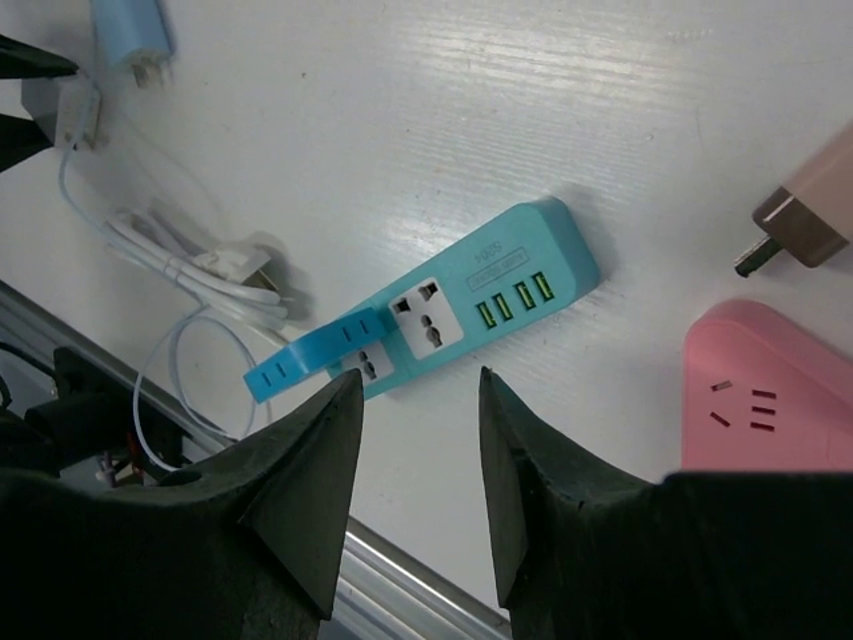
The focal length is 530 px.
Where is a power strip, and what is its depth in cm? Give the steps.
Position in the image: (525, 266)
Endpoints: (431, 258), (478, 347)
Span in the image = sqrt((478 - 431)^2 + (347 - 258)^2) = 101 px
Real span: about 4.7 cm
Distance = focal length * real span / span in the image = 530 * 4.7 / 101 = 24.7 cm
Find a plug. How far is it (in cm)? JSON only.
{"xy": [807, 219], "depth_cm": 16.2}
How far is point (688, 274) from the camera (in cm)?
22.0
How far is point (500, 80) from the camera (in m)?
0.24
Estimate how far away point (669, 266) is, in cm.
22.3
